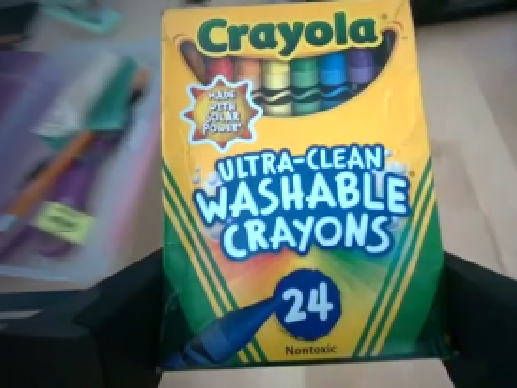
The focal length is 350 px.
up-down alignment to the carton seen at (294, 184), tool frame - up 28 mm
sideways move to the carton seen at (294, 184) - left 3 mm
